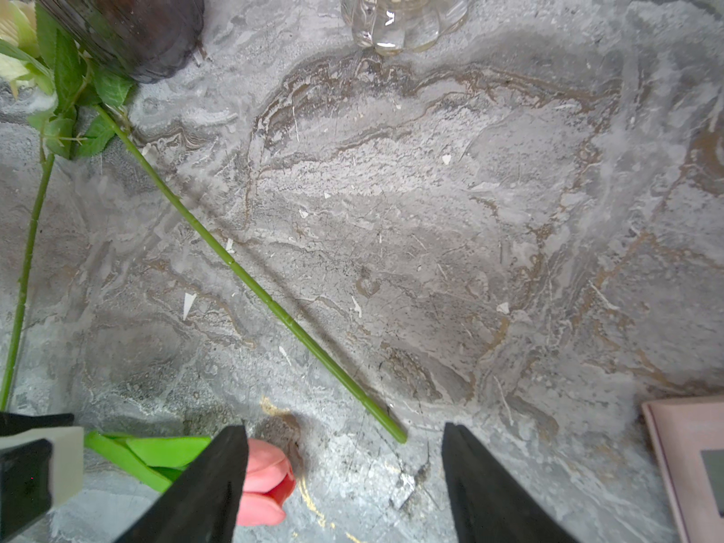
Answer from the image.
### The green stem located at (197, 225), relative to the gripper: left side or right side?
Left.

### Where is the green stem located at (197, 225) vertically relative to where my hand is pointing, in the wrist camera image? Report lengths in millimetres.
Move 21 mm up.

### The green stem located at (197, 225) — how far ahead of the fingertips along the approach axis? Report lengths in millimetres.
Estimated 129 mm.

